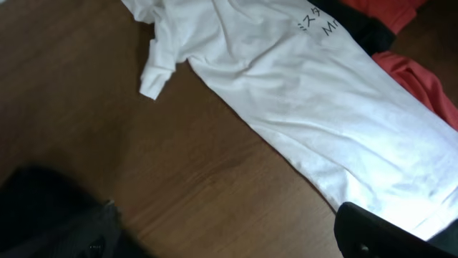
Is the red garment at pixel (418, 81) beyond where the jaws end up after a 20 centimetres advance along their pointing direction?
Yes
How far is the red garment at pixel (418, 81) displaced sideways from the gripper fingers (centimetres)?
For the red garment at pixel (418, 81): 25.7 centimetres to the right.
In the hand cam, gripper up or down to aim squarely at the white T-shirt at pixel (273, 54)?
Looks like up.
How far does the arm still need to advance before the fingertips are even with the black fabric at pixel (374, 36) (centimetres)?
26.8 centimetres in the pointing direction.
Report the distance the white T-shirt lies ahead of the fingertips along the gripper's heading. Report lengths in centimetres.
About 25.0 centimetres.
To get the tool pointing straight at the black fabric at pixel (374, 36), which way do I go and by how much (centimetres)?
Translate 20.0 centimetres to the right and 5.4 centimetres up.
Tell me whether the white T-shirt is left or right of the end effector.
The white T-shirt? right.
